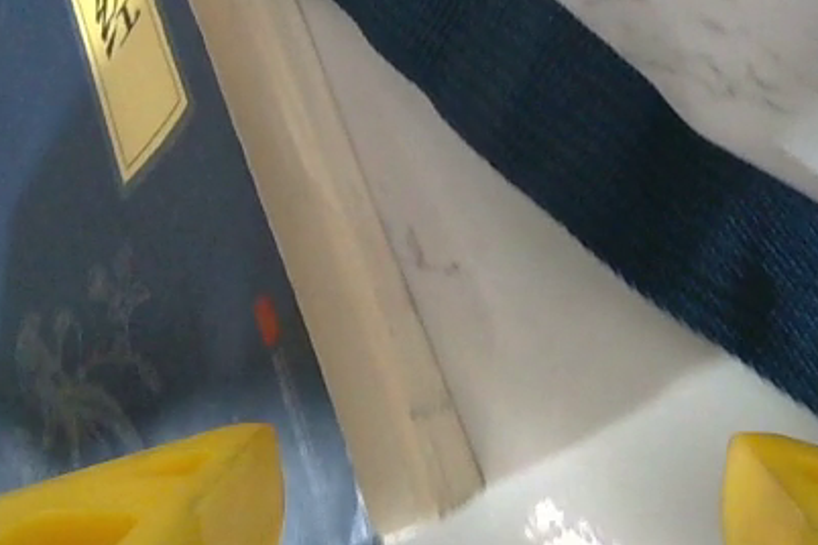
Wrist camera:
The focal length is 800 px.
**To centre the thick book, which direction would be counterproductive to pan, right or left?**
right

**Say the thick book is blown rightward. Does it drift toward the edge or the middle of the image?**
the middle

